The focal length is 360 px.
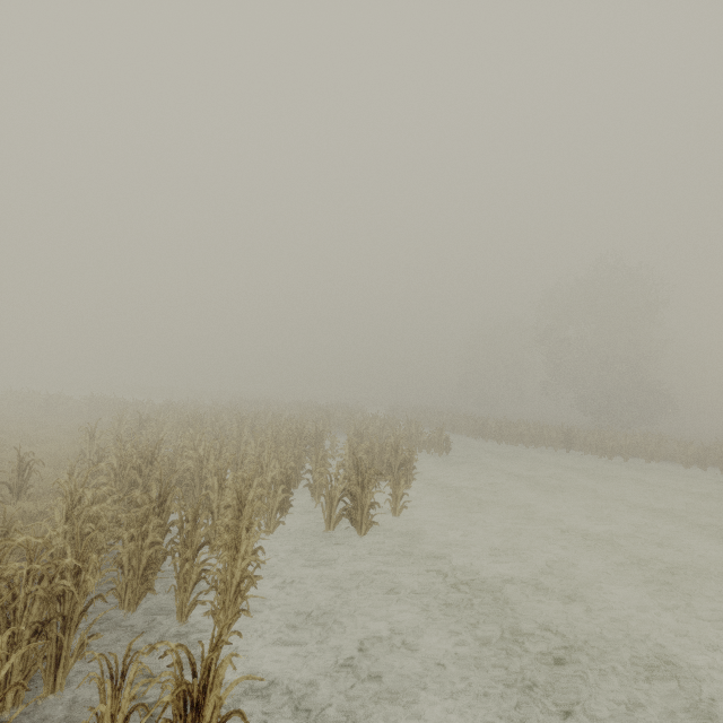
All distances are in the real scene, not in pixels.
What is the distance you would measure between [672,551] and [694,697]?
246 inches

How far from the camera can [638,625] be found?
6.41m

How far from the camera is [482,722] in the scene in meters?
4.25

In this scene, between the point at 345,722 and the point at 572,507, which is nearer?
the point at 345,722

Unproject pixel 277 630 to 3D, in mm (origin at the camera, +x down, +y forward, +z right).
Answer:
(4061, 5449, -1269)

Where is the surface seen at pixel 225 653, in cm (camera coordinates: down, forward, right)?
(396, 490, -185)

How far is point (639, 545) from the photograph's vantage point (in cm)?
1006

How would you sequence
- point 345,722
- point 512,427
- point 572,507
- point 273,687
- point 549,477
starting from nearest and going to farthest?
point 345,722 < point 273,687 < point 572,507 < point 549,477 < point 512,427

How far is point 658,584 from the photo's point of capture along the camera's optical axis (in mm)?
7930

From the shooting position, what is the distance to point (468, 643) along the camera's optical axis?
18.3ft

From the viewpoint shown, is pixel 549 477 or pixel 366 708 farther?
pixel 549 477

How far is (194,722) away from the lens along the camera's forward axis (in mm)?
2633

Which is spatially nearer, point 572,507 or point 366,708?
point 366,708

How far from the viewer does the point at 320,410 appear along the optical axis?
28000mm

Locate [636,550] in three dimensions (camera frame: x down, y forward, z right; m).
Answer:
(5.06, 9.67, 7.36)

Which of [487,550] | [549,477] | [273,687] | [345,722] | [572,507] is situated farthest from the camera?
[549,477]

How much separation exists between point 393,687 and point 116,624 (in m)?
4.02
